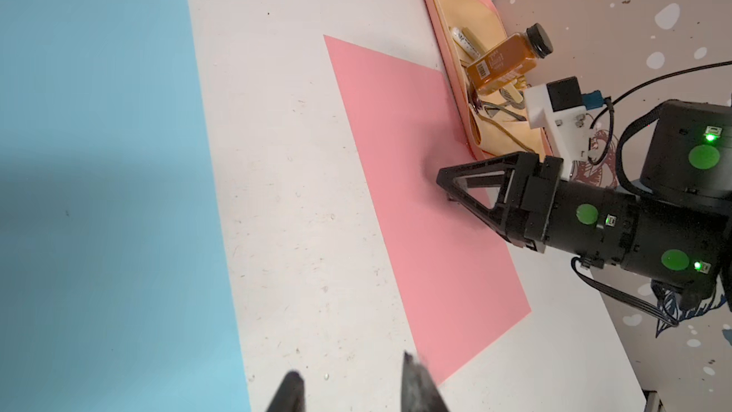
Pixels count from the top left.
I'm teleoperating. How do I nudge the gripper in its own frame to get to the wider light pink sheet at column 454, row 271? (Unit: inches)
3.7 in right, 6.0 in down, 8.4 in forward
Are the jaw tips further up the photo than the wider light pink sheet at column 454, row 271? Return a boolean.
false
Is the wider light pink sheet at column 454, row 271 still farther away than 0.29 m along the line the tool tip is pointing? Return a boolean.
false
